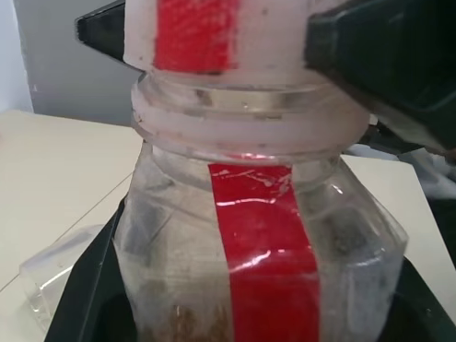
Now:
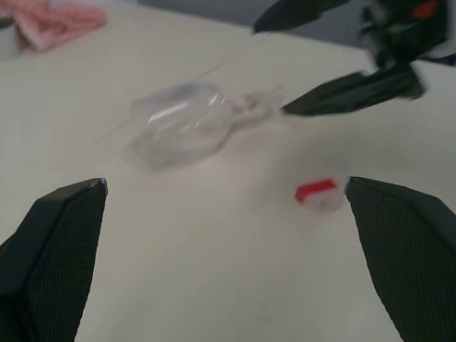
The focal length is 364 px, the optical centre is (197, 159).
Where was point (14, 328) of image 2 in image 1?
on the gripper
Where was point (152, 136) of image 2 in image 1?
[45, 302]
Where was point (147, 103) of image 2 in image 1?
[37, 262]
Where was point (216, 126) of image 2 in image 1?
hidden
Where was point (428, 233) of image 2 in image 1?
on the gripper
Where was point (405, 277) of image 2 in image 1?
on the gripper
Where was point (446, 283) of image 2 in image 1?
on the gripper
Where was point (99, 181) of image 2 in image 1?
on the gripper
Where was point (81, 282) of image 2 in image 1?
on the gripper
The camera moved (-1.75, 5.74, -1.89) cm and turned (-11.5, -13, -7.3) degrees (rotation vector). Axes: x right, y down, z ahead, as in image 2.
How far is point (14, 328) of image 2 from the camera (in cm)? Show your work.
Match in image 1: it moves with the camera, so can't triangulate
Depth by eye ≈ 5.9 cm
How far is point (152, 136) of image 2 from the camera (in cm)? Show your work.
Match in image 1: (45, 302)
Lens distortion: small
Corrected for the turn = (45, 302) rotated by (11.5, 13, 7.3) degrees = (130, 203)
Disparity in y = 203 − 136 = 67 px
Pixels from centre = 203 − 159 = 44 px
Depth = (focal length × move down − pixels from centre × move ahead) ÷ disparity = (364 × 5.74 − 44 × (-1.89)) ÷ 67 = (2089.36 − (-83.16)) ÷ 67 = 2172.52 ÷ 67 = 32.4 cm
